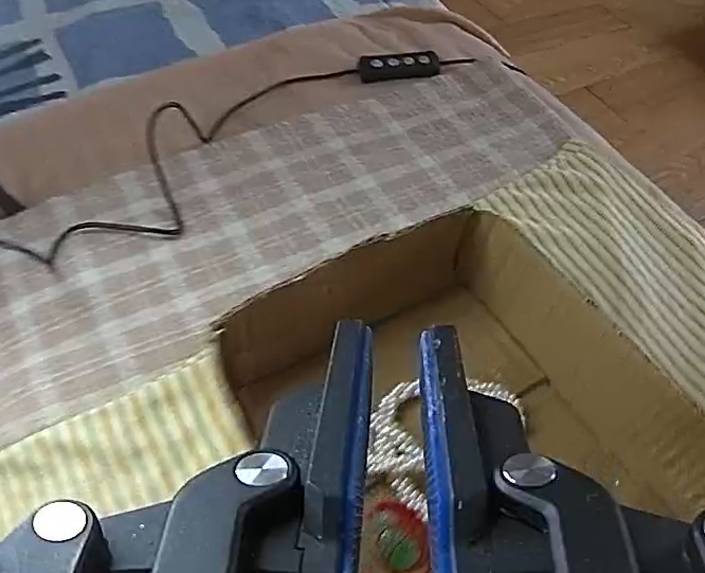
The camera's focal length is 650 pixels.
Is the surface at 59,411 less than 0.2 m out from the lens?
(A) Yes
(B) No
B
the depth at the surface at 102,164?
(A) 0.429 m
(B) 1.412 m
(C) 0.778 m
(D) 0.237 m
A
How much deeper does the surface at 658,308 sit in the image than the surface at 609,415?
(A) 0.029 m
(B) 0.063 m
B
